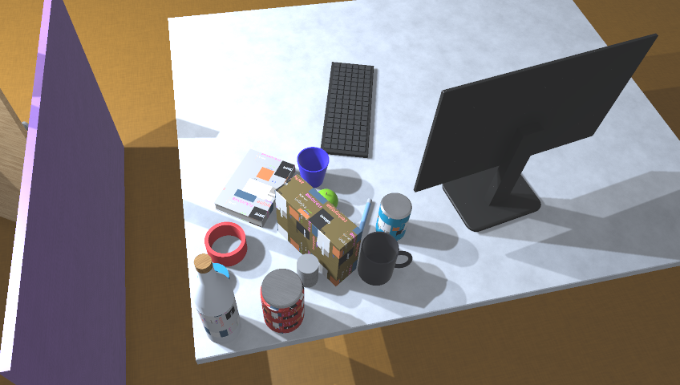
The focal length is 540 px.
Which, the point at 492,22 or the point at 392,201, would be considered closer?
the point at 392,201

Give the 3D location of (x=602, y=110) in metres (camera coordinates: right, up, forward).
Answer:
(0.618, 0.194, 1.279)

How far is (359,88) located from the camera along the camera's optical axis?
5.253 feet

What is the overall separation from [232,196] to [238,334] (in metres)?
0.346

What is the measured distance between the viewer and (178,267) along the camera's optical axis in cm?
191.5

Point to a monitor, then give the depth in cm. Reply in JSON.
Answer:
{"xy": [516, 127], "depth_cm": 118.1}

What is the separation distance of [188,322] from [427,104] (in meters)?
1.045

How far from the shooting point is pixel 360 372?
5.699 feet

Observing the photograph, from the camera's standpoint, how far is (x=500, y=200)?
1.391 m

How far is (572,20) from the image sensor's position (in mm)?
1876

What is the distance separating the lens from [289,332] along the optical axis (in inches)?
46.11

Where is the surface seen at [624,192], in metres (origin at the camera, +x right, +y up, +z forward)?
(0.761, 0.001, 1.454)

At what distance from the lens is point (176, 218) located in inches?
79.92

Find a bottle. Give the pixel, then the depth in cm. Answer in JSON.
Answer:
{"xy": [215, 301], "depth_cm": 99.9}

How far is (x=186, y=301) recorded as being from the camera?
1844 millimetres

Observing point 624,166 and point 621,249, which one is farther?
point 624,166

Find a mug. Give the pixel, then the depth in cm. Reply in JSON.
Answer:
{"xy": [379, 253], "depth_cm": 129.0}

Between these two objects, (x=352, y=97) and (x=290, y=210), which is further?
(x=352, y=97)

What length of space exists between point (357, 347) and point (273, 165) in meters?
0.729

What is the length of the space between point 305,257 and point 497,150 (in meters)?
0.496

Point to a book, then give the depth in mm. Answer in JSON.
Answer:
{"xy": [254, 188], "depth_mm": 1360}
